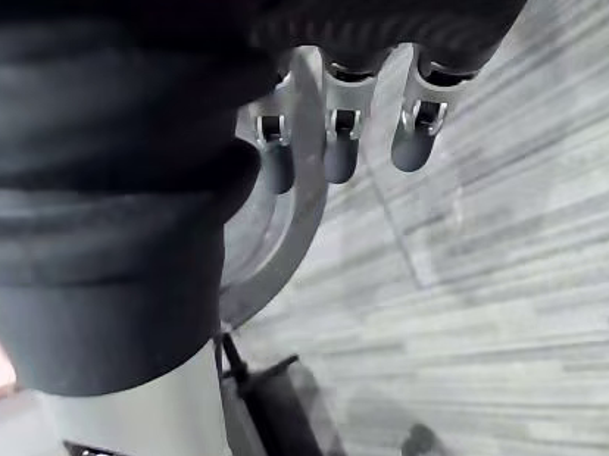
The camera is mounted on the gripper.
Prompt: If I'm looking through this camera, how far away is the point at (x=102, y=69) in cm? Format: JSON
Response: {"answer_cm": 4.6}

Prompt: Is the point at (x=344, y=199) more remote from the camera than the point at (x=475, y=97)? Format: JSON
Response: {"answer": true}

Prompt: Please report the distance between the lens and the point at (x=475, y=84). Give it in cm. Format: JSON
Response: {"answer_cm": 69.3}

